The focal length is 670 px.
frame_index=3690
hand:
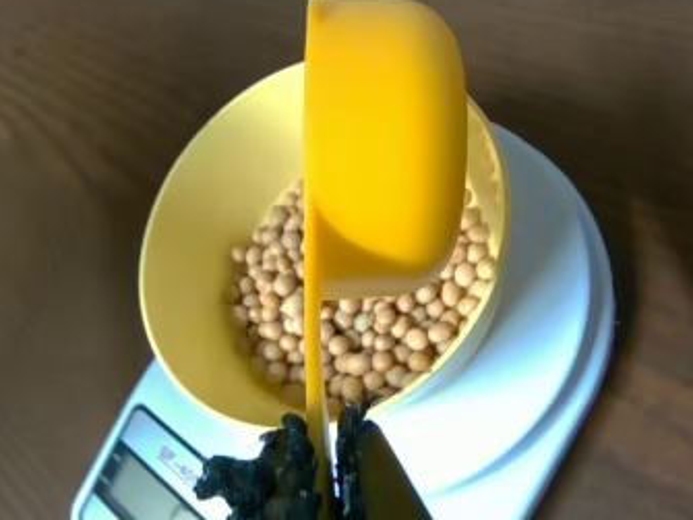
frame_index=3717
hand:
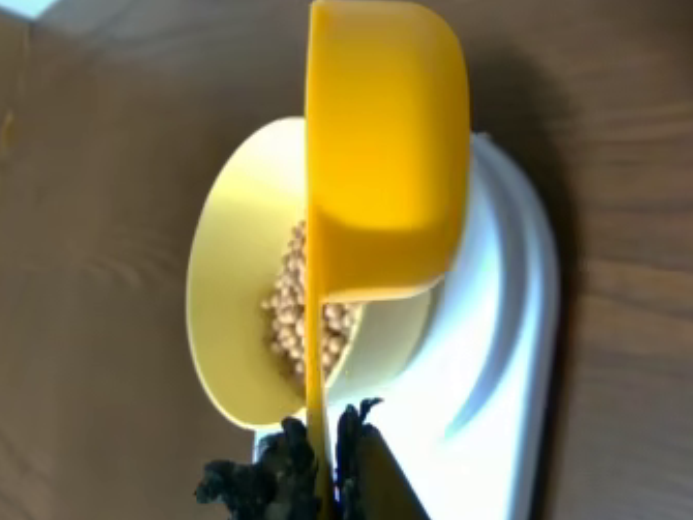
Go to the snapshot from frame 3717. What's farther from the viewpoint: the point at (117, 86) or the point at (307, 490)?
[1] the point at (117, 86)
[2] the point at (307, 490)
[1]
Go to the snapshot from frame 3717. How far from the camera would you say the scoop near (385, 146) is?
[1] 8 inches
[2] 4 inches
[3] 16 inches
[2]
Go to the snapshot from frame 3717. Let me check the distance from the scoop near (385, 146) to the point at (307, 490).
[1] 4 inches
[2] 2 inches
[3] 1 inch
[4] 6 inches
[2]
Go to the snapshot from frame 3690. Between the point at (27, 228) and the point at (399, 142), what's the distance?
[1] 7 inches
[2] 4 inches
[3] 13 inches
[3]
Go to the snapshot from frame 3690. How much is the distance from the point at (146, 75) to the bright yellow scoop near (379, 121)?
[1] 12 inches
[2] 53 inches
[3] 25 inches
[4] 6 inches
[1]
